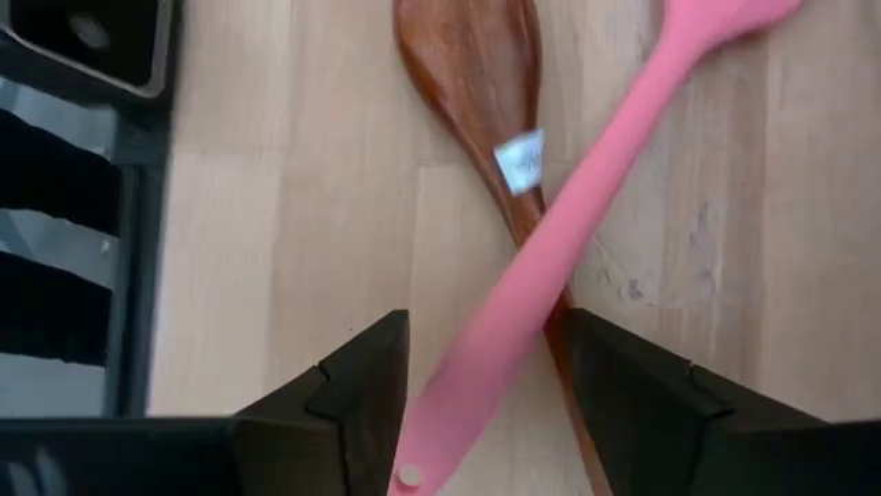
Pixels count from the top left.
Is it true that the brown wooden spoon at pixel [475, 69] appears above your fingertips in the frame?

Yes

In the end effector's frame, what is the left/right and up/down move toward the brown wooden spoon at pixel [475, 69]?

Left 0.2 centimeters, then up 5.9 centimeters

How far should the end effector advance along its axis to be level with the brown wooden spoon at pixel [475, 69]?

3.4 centimeters

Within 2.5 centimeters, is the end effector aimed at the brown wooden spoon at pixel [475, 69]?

No

